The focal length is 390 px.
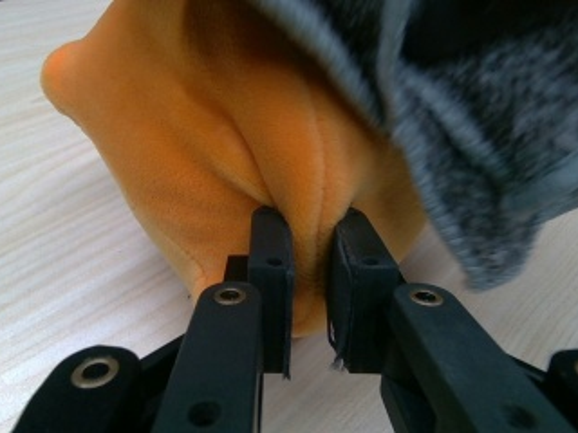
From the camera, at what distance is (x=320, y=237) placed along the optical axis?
9.3 centimetres

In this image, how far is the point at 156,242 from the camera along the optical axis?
131mm

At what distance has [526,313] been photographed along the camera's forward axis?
6.81 inches

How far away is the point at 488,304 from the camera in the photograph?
17.4cm

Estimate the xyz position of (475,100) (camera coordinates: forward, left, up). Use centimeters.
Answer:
(8.6, -4.0, 2.5)

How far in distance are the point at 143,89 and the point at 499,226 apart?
9.2cm

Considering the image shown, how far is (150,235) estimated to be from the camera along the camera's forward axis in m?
0.126

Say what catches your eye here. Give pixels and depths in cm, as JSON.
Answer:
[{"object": "orange fabric", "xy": [197, 136], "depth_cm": 9.2}]

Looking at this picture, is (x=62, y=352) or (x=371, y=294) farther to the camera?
(x=62, y=352)

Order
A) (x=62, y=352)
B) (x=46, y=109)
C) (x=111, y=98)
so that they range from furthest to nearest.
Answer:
(x=46, y=109)
(x=62, y=352)
(x=111, y=98)

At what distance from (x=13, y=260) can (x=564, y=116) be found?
19.8 cm

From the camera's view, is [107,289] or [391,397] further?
[107,289]

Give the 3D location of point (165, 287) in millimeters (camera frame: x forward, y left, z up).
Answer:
(164, 52, -30)

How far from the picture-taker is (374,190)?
0.104 m

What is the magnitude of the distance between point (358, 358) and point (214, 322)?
0.032 m

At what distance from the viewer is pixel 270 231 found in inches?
3.43

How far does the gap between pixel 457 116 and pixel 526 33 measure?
0.064 feet

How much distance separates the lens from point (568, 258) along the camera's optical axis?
0.196m
